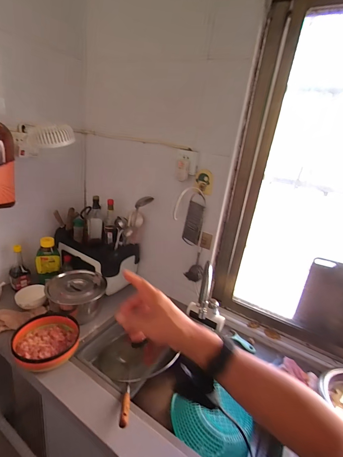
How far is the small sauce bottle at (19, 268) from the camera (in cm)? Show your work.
Endpoints: (13, 245), (25, 287)
Actual size: about 18.8 cm
Size in pixels = sqrt((25 - 13)^2 + (287 - 245)^2) = 44 px
Focal length: about 240 px
Depth = focal length * actual size / size in pixels = 240 * 18.8 / 44 = 102.5 cm
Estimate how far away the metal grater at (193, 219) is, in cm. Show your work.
Endpoints: (200, 193), (189, 244)
Actual size: about 21.9 cm
Size in pixels = sqrt((200 - 189)^2 + (244 - 193)^2) = 52 px
Depth = focal length * actual size / size in pixels = 240 * 21.9 / 52 = 101.1 cm
